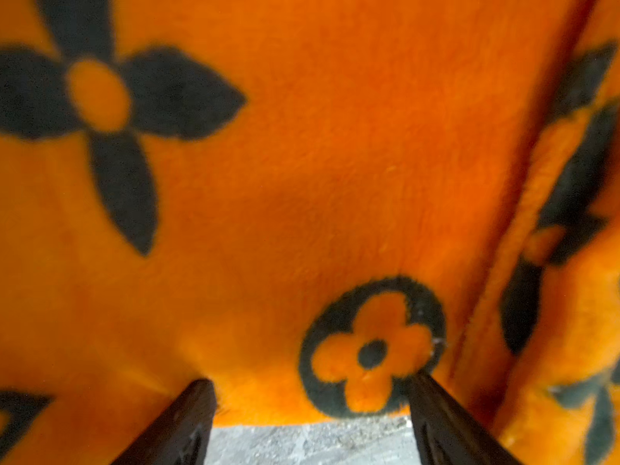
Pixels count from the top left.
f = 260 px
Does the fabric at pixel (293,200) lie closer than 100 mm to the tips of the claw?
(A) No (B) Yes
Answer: B
